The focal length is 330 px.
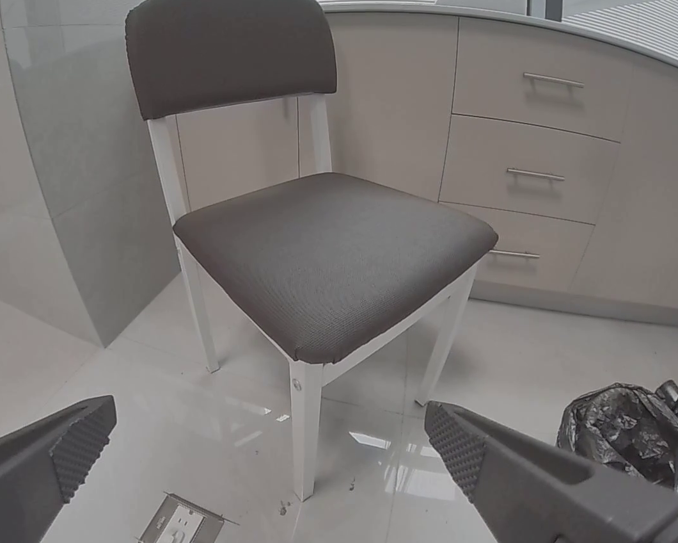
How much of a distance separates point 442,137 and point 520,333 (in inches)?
24.04

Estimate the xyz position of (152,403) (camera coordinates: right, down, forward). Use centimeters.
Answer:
(-40.9, 31.3, 64.8)

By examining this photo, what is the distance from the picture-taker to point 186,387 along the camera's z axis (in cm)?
70.2

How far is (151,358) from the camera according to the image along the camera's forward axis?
29.67 inches

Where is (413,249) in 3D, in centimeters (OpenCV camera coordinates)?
(9.2, -2.6, 41.1)

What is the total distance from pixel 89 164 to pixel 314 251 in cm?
61.1

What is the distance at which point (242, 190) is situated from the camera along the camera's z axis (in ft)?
3.047

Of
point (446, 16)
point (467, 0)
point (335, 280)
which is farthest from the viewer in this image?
point (467, 0)

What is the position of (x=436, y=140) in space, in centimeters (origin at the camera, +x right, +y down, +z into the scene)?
(24.7, -31.1, 77.3)

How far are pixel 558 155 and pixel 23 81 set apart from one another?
1182mm

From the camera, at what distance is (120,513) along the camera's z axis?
1.447 ft

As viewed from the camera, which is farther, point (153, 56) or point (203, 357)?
point (203, 357)

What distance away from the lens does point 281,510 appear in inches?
20.53

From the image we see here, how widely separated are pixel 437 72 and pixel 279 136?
0.425m

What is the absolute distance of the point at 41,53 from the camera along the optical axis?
0.385 metres

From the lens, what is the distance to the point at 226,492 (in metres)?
0.530

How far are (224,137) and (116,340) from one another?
0.658 m

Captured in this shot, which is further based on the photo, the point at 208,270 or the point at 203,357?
the point at 203,357

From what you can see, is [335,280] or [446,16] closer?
[335,280]

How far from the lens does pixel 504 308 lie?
1.046 metres

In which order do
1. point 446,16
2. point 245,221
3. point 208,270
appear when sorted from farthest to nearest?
point 446,16, point 245,221, point 208,270

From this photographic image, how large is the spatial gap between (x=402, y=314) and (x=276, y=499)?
1.484 ft

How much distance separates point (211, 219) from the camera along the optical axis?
0.461 m
